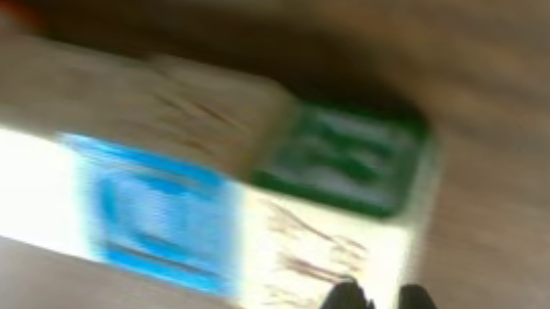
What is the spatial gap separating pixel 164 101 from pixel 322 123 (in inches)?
1.15

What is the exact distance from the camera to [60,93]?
0.424 feet

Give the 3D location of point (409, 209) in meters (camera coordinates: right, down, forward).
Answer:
(0.022, 0.009, 0.109)

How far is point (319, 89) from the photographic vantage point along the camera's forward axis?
0.132 metres

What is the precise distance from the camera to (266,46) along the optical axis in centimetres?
13.1

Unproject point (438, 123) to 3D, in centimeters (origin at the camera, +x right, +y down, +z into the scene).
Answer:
(3.2, -0.6, 12.6)

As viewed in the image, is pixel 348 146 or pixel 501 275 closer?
pixel 348 146

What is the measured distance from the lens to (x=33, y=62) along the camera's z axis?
0.454 feet

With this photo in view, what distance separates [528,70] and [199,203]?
0.062 metres

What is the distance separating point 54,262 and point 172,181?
9.3cm

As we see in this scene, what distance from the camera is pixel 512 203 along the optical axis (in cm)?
13.0

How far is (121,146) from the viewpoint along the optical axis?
118 mm

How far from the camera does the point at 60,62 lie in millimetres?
139

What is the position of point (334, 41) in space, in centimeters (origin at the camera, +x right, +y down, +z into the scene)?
(1.1, -2.1, 12.5)

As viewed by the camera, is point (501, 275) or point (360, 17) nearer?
point (360, 17)

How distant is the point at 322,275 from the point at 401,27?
0.150ft

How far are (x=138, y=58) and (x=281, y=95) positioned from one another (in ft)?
0.112

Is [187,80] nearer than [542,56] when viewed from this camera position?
No

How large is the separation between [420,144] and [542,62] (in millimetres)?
27

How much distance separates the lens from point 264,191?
0.111 meters

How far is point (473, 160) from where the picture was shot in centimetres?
12.8
